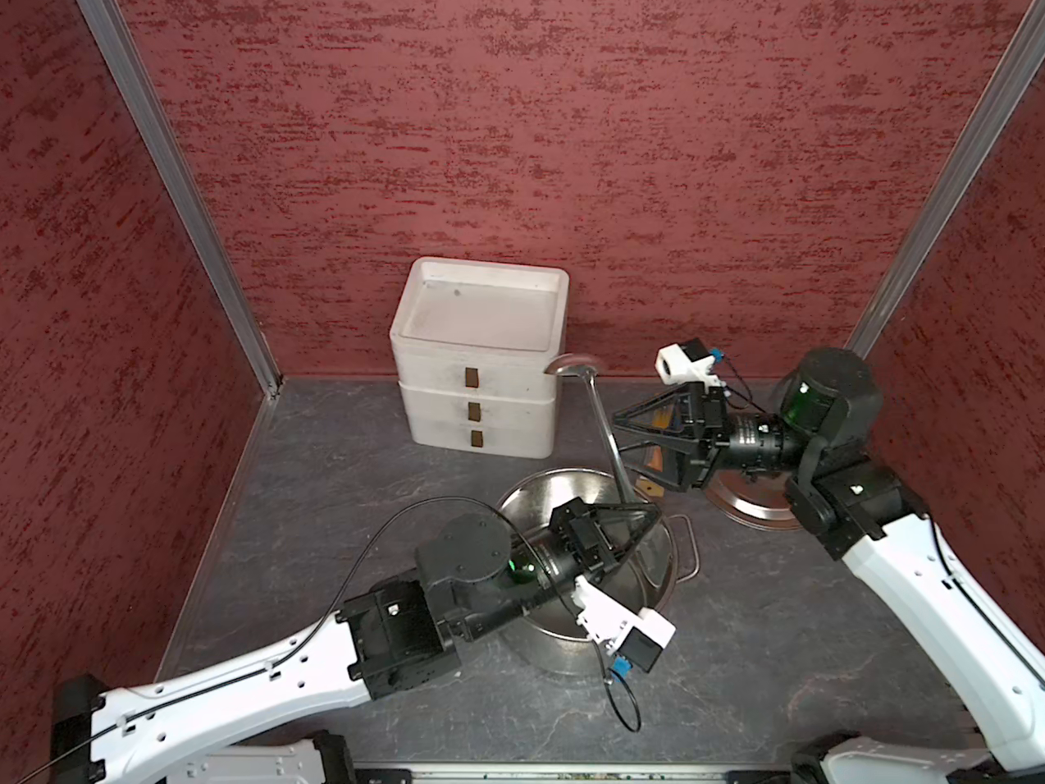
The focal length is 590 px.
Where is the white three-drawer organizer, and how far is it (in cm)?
(475, 346), 94.3 cm
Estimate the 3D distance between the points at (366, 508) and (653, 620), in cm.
66.9
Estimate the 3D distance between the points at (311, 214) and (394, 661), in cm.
80.1
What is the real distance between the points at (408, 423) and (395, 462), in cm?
7.8
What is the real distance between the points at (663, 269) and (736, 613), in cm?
59.7
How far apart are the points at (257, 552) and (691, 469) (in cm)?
75.1
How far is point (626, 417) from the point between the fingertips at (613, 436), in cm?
3.7
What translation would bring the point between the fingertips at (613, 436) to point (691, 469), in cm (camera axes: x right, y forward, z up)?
7.1, -1.8, -3.1
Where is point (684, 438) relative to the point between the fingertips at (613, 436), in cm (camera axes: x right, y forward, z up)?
5.3, -6.0, -0.2
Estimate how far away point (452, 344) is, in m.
0.94
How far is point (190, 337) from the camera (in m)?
0.99
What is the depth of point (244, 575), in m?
0.96
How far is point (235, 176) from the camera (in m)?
0.94
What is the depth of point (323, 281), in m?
1.09
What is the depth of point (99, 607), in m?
0.78
